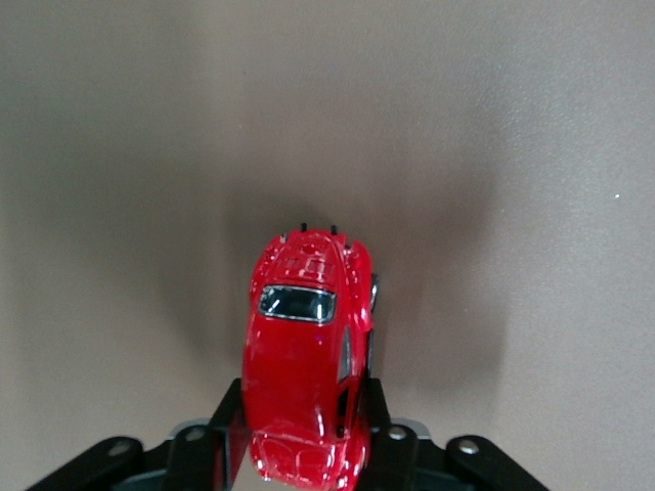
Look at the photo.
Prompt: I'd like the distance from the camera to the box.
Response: I don't see the box anywhere in the frame.

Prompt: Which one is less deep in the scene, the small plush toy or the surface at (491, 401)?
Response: I can't find the small plush toy in this picture.

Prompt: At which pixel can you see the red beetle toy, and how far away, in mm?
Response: (304, 358), 122 millimetres

